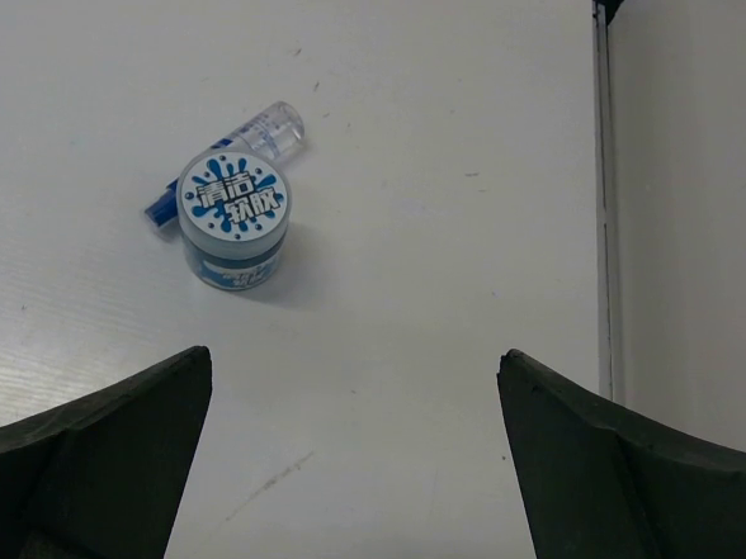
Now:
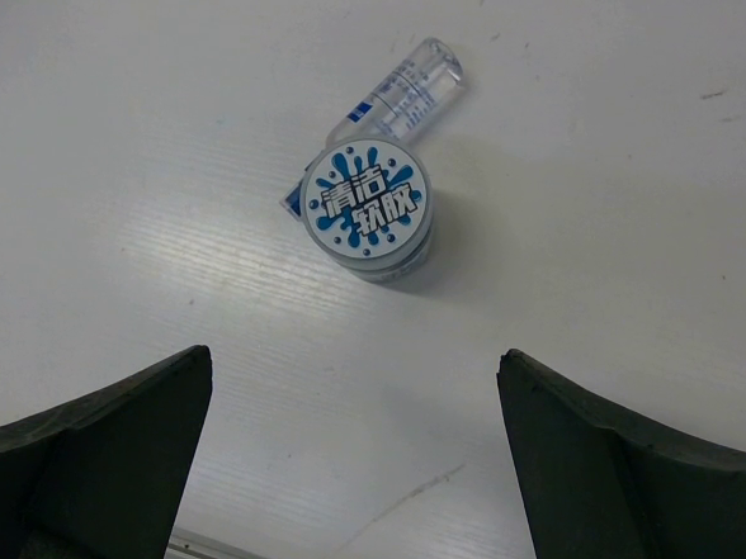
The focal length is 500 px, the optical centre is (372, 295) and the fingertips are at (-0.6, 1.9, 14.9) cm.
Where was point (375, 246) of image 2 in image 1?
[245, 232]
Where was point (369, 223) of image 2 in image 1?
[240, 214]
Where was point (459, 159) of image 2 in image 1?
[300, 198]
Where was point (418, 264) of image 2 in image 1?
[269, 272]
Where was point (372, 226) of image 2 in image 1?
[242, 216]
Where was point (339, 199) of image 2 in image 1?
[213, 194]
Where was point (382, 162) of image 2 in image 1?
[250, 170]
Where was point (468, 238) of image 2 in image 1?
[310, 260]
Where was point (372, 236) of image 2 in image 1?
[242, 224]
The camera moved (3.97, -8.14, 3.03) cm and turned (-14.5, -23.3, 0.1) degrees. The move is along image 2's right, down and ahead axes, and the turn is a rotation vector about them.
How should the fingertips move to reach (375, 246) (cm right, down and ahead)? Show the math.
Same point in image 1: (245, 232)
Lens distortion: small
Corrected for the turn = (245, 232) rotated by (14.5, 23.3, -0.1) degrees = (451, 97)
Shift in y = 97 - 246 = -149 px
Pixels from centre = 97 - 295 = -198 px
Depth = (focal length * move down - pixels from centre * move ahead) / shift = (500 * (-8.14) - (-198) * 3.03) / (-149) = (-4070 - (-599.94)) / (-149) = -3470.06 / (-149) = 23.3 cm
Right of the camera = (x - centre x) * depth / focal length = (375 - 372) * 23.3 / 500 = 0.1 cm
Down from the camera = (y - centre y) * depth / focal length = (246 - 295) * 23.3 / 500 = -2.3 cm
Offset = (right, down, depth) - fingertips = (0.1, -2.3, 23.3) - (-0.6, 1.9, 14.9) = (0.7, -4.2, 8.4) cm
Between the fingers? no
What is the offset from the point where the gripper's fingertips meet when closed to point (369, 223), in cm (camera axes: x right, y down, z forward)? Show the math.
Same point in image 1: (240, 214)
Lens distortion: small
Corrected for the turn = (240, 214) rotated by (14.5, 23.3, -0.1) degrees = (446, 78)
Shift in y = 78 - 223 = -145 px
Pixels from centre = 78 - 295 = -217 px
Depth = (focal length * move down - pixels from centre * move ahead) / shift = (500 * (-8.14) - (-217) * 3.03) / (-145) = (-4070 - (-657.51)) / (-145) = -3412.49 / (-145) = 23.5 cm
Right of the camera = (x - centre x) * depth / focal length = (369 - 372) * 23.5 / 500 = -0.1 cm
Down from the camera = (y - centre y) * depth / focal length = (223 - 295) * 23.5 / 500 = -3.4 cm
Offset = (right, down, depth) - fingertips = (-0.1, -3.4, 23.5) - (-0.6, 1.9, 14.9) = (0.5, -5.3, 8.6) cm
Between the fingers? no
